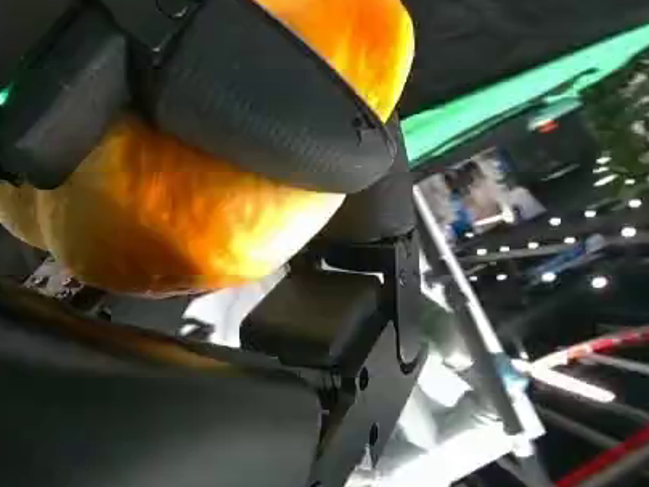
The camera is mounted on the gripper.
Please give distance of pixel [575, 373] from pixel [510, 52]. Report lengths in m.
It comes to 4.77 metres.

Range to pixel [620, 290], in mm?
I'd estimate 5035 millimetres.

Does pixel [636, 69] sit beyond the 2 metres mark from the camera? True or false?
True

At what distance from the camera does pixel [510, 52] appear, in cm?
82 centimetres from the camera.

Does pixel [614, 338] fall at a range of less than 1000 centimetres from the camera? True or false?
True

